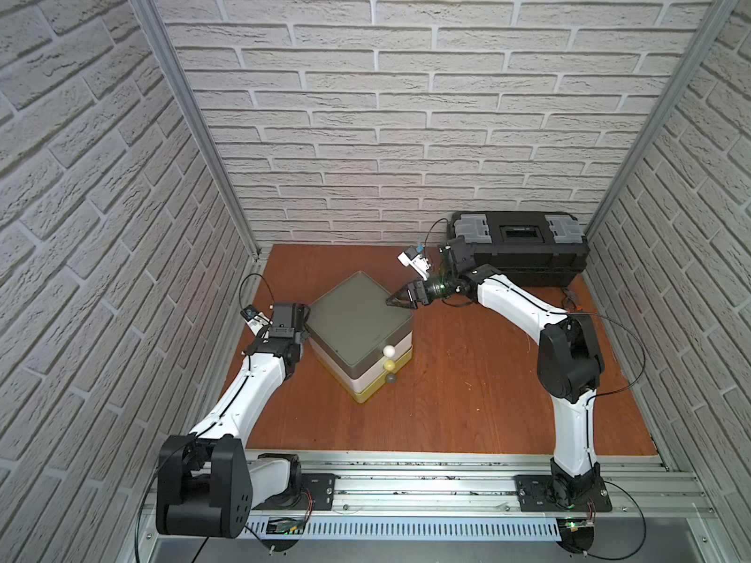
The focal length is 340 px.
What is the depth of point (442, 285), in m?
0.793
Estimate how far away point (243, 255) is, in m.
1.213
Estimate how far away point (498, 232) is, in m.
1.046
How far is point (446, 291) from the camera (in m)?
0.797
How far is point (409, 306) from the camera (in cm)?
78.5
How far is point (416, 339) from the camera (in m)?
1.009
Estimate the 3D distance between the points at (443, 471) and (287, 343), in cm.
50.8
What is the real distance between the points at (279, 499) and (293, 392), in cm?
26.7
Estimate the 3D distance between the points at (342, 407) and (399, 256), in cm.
41.7
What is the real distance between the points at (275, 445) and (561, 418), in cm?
64.6
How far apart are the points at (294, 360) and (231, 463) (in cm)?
23.7
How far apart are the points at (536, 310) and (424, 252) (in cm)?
32.5
